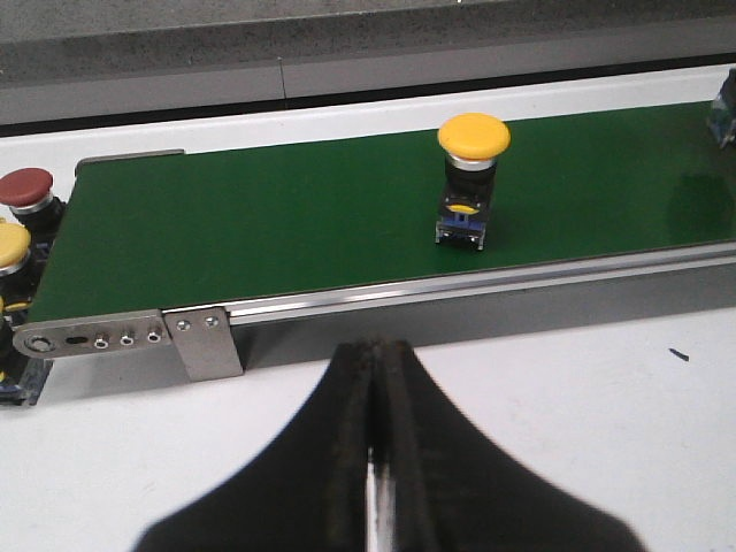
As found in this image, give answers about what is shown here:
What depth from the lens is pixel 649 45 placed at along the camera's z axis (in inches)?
23.63

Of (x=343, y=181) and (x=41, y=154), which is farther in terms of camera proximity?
(x=41, y=154)

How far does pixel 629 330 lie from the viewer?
1.271ft

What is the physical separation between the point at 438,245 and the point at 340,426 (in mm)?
271

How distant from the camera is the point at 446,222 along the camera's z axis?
33.2cm

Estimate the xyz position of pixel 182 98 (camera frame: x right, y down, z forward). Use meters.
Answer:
(-0.188, -0.153, 0.570)

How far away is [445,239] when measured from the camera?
13.51 inches

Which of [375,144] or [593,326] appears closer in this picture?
[593,326]

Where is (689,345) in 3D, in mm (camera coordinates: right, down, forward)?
(213, 63, 378)

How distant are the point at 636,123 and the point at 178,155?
345 mm

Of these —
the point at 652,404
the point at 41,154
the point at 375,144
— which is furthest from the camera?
the point at 41,154

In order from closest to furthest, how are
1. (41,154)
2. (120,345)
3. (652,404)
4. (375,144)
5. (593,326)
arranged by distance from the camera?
(120,345) → (652,404) → (593,326) → (375,144) → (41,154)

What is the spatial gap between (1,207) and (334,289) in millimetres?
340

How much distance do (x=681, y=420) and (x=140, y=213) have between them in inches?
14.33

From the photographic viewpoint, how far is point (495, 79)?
1.995ft

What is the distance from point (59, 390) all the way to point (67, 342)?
6.6cm

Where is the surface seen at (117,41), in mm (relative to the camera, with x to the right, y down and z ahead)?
(-225, -187, 509)

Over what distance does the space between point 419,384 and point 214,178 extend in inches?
13.19

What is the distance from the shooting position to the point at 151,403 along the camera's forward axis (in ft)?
1.17

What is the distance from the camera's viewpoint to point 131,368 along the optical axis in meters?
0.37

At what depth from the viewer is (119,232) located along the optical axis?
36.5 cm

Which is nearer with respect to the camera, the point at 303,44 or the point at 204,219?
the point at 204,219

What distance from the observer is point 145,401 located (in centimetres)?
35.6
